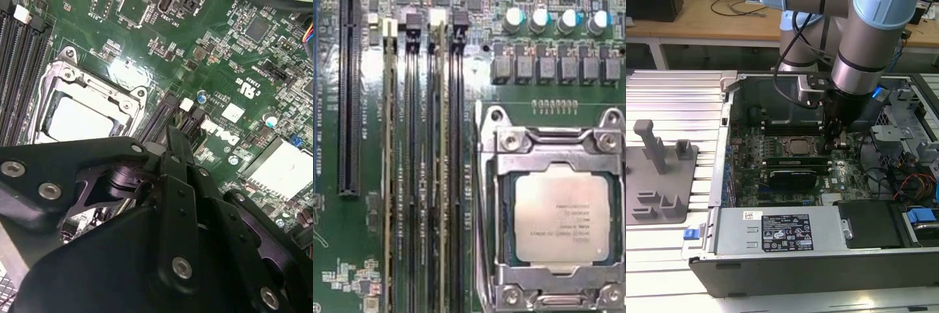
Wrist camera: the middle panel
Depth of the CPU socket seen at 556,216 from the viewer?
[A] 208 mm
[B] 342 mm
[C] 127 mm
A
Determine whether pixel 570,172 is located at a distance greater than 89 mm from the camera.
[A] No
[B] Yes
B
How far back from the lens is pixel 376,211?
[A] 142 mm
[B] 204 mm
B
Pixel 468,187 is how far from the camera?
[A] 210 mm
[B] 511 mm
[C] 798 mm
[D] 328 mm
A
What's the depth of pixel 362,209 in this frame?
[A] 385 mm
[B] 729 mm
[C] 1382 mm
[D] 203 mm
D
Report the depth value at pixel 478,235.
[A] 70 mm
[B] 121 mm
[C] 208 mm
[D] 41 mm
C
